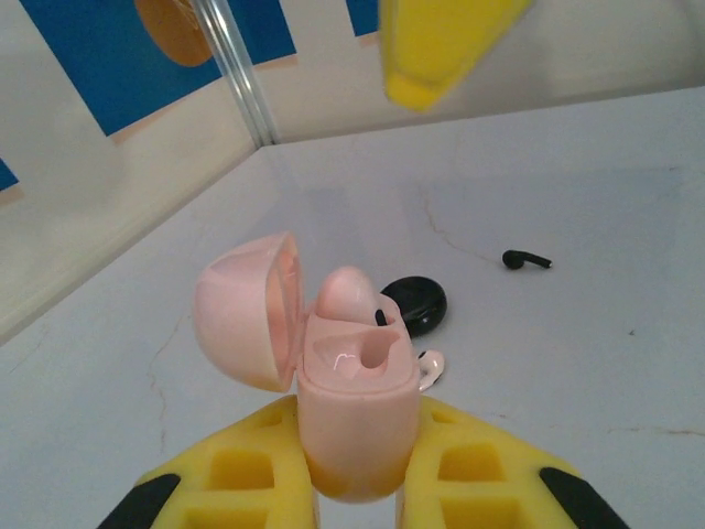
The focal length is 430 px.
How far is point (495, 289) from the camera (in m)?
0.300
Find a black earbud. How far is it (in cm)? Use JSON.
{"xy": [512, 258], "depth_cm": 30.8}
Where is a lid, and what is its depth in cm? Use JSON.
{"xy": [248, 303], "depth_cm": 6.7}
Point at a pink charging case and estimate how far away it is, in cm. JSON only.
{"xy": [356, 368], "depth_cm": 7.4}
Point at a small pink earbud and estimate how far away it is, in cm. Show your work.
Location: (432, 363)
Edge pixels: (431, 349), (432, 385)
Span in the image = √((432 − 431)² + (385 − 349)²) = 36 px
Physical span ≈ 2.1 cm
Distance = focal length × physical span / span in the image = 430 × 2.1 / 36 = 25.1 cm
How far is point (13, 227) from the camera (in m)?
0.493
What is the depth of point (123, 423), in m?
0.302
